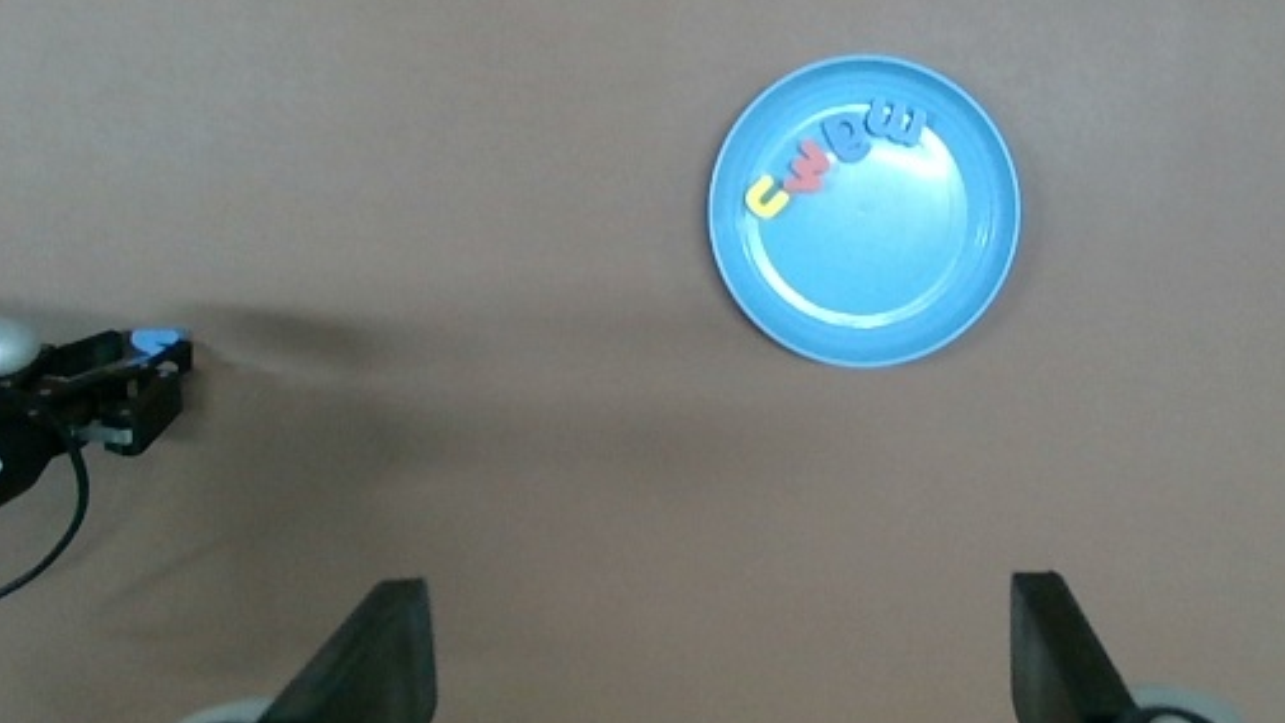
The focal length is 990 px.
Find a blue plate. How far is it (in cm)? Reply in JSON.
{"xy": [950, 288], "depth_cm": 63.7}
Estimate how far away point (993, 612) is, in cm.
65.8
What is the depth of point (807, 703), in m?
0.663
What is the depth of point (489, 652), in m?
0.666
